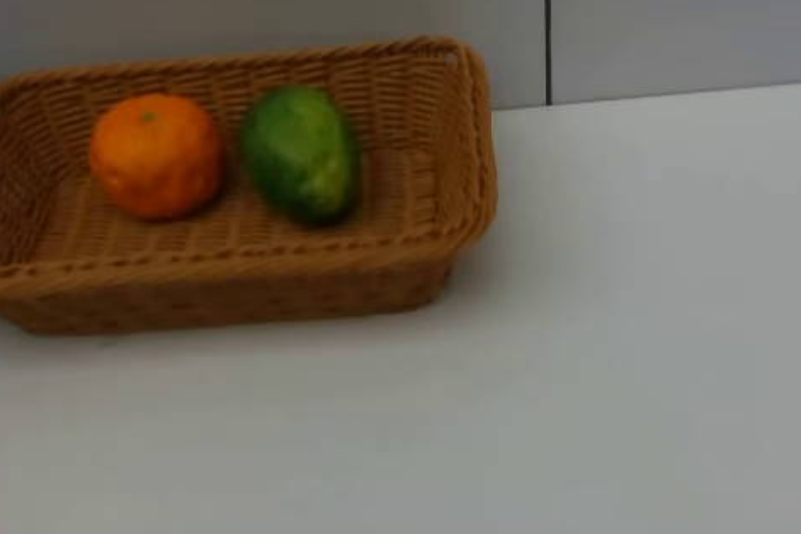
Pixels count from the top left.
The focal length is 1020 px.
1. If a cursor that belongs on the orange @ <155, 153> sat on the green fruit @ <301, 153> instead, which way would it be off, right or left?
right
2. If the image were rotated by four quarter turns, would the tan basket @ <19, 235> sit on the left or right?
left
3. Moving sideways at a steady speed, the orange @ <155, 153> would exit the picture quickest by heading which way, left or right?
left
